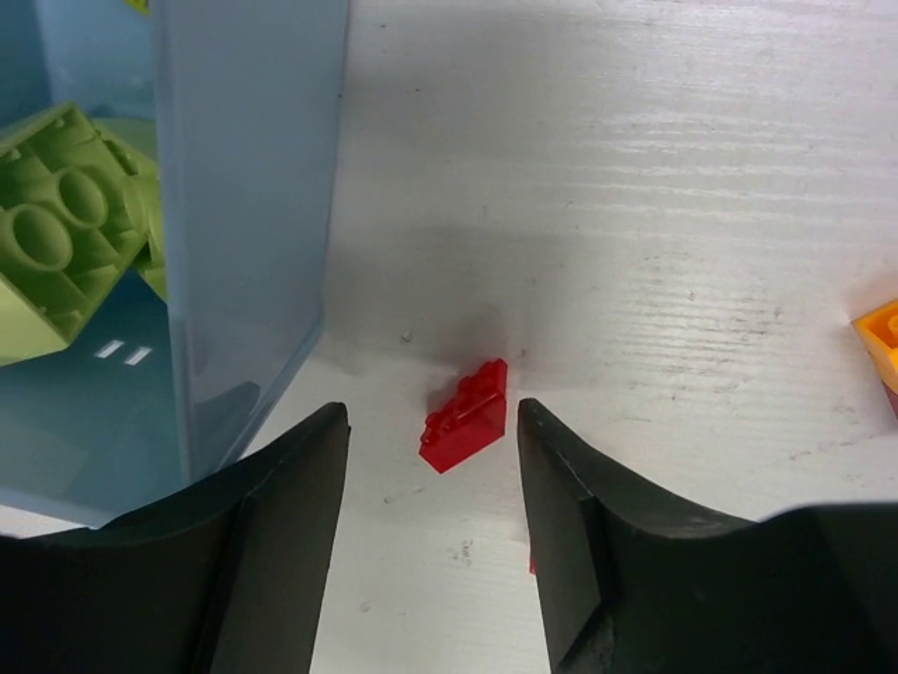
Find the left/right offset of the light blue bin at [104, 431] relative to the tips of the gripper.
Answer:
From here, 6.2cm left.
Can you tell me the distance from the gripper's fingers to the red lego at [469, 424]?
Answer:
About 1.1cm from the red lego at [469, 424].
